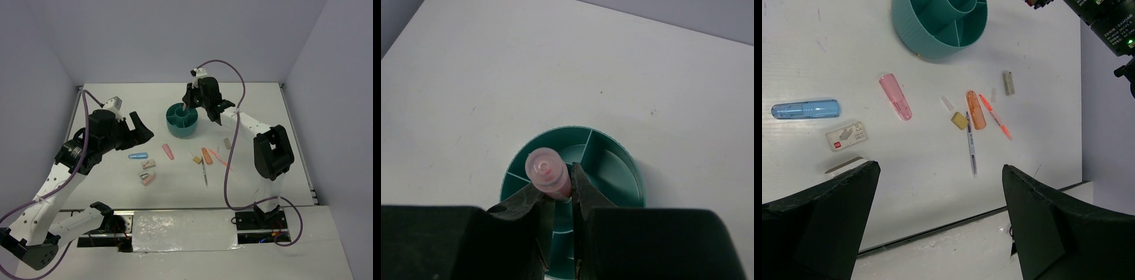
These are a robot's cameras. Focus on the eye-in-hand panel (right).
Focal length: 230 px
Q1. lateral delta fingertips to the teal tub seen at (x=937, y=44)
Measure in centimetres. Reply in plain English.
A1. The side offset from the fingertips to the teal tub seen at (x=937, y=44) works out to 1.3 centimetres left.

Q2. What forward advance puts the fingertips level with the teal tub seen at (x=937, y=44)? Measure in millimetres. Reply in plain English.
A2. Moving straight along its axis, the tool tip reaches the level of the teal tub seen at (x=937, y=44) after 258 millimetres.

